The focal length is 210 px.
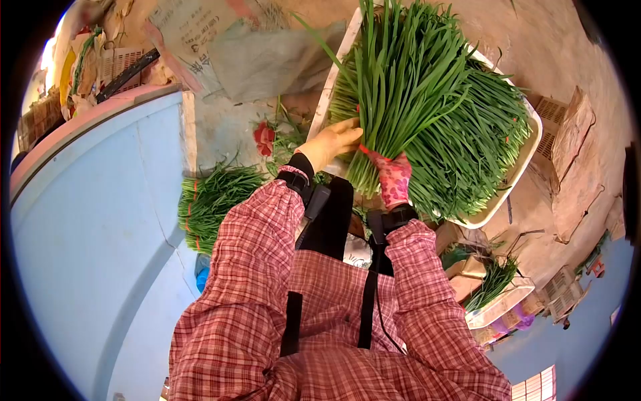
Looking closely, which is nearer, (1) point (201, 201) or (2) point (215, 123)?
(2) point (215, 123)

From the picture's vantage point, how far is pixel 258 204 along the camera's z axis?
0.30 m

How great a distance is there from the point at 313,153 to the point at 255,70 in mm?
511

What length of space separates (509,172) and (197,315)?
2.747ft

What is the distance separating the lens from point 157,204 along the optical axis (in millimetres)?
796

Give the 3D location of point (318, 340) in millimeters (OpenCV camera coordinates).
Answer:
(-13, 284, 327)

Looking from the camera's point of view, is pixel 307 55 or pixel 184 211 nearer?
pixel 307 55

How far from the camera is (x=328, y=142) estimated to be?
0.39 metres

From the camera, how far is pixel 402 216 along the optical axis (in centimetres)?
36.9

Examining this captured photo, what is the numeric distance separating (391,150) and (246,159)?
2.386 feet

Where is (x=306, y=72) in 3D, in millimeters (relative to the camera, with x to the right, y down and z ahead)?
(-68, -443, 663)

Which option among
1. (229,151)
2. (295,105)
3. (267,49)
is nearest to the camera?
(267,49)

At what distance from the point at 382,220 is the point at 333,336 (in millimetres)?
257

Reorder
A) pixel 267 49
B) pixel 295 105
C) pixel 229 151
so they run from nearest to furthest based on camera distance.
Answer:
1. pixel 267 49
2. pixel 295 105
3. pixel 229 151

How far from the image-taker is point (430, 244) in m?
0.35

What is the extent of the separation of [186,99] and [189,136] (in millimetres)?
201

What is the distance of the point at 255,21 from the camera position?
53.8 cm

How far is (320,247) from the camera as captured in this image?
604 millimetres

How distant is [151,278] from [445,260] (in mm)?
1554

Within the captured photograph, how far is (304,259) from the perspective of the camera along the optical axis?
485 millimetres

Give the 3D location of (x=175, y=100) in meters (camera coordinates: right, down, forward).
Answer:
(-0.675, -0.421, 0.679)

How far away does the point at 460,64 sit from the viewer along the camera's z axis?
0.967ft
